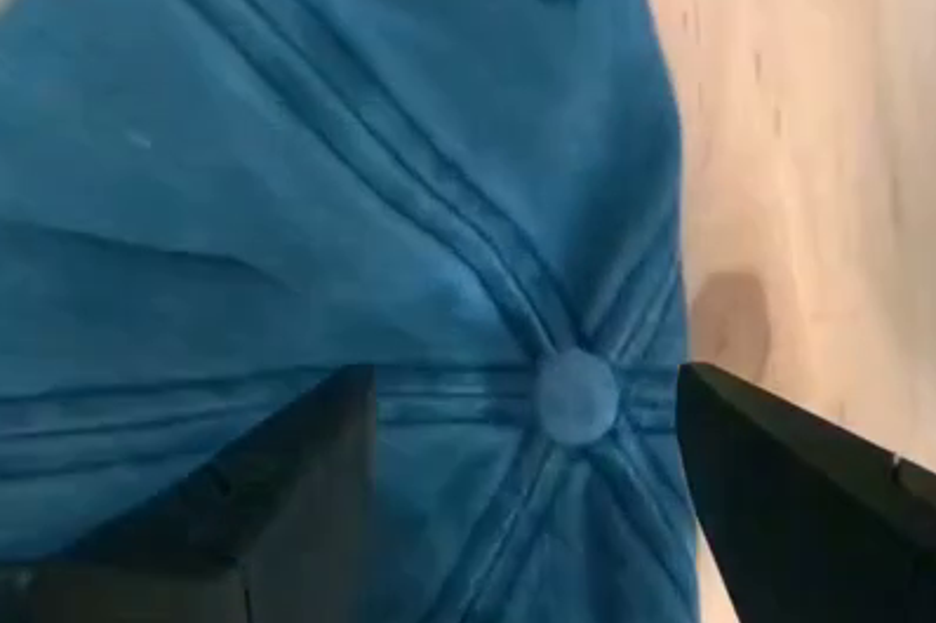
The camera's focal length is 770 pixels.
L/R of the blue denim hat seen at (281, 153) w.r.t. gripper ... left
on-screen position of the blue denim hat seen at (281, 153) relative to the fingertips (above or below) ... above
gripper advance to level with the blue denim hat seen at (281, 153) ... 1.7 in
